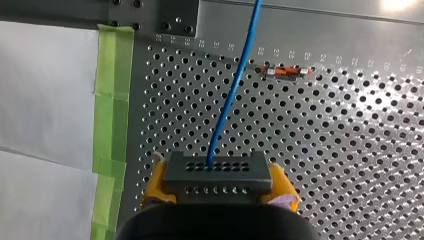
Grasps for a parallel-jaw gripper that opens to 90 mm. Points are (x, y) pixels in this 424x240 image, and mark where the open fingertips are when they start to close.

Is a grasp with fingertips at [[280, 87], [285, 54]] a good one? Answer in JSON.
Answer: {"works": true}

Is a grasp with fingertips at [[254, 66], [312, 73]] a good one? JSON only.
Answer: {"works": true}

